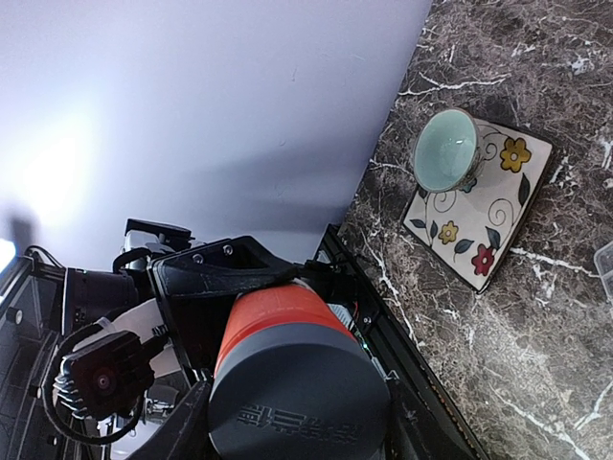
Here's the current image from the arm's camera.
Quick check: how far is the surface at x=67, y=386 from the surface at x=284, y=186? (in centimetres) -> 64.5
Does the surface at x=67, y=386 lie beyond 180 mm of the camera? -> No
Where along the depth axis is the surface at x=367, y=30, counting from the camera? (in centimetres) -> 60.1
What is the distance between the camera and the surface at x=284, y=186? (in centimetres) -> 73.4
